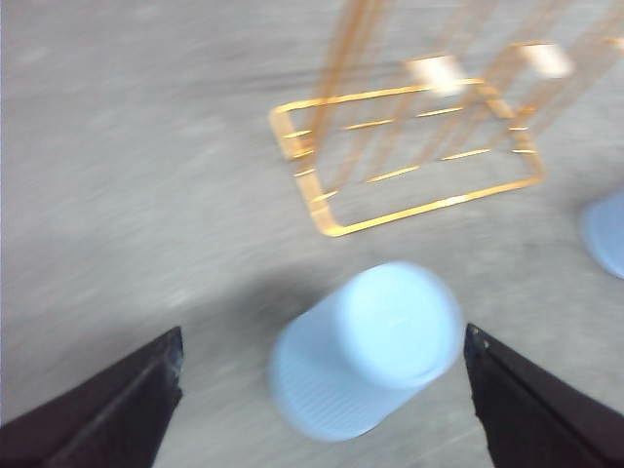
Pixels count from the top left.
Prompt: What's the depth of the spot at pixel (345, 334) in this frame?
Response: 0.194 metres.

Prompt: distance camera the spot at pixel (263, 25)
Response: 0.432 metres.

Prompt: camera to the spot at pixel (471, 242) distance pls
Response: 0.372 metres.

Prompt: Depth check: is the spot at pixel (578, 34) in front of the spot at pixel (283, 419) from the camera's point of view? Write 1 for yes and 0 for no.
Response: 0

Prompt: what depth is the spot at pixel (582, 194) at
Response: 0.428 metres.

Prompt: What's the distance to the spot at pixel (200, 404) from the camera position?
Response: 0.268 metres.

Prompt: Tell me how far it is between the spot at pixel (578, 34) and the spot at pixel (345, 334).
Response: 0.563 metres.

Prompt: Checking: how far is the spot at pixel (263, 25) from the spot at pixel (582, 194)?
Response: 0.348 metres.

